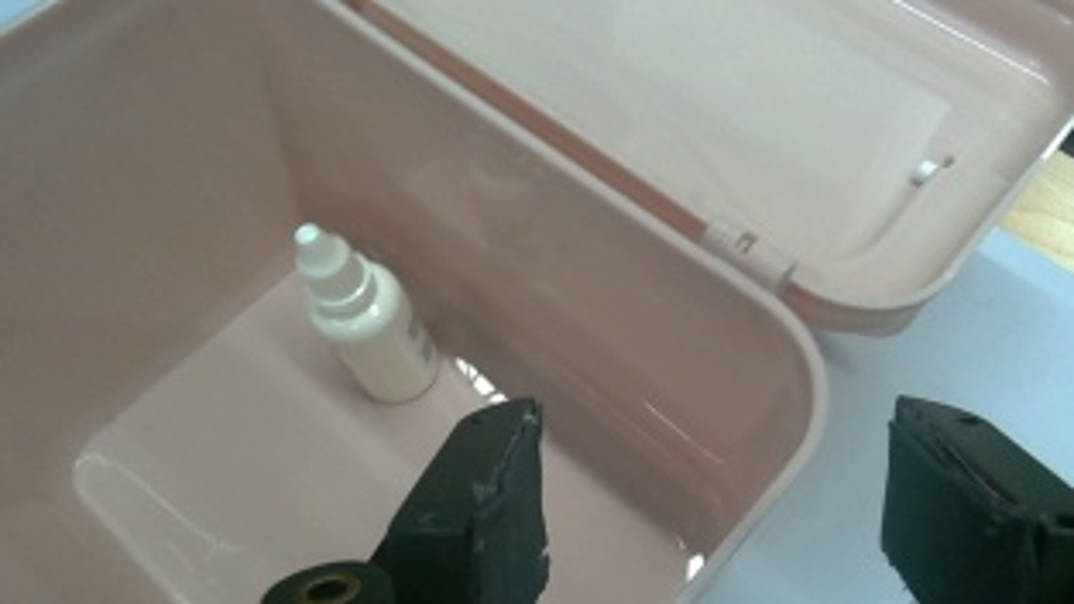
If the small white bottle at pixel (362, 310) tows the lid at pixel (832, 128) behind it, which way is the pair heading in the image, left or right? Left
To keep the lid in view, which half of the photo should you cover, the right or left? Left
